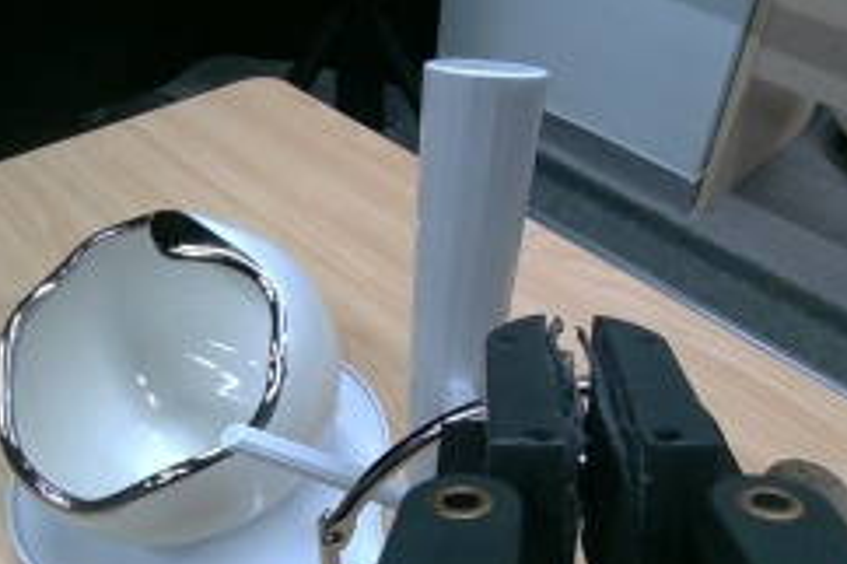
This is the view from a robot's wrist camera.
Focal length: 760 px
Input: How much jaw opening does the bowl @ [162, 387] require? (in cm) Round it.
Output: I'd put it at 12 centimeters.
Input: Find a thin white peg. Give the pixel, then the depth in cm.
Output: [292, 453], 19 centimeters
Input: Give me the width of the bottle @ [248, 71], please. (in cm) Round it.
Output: There isn't a bottle in this view.
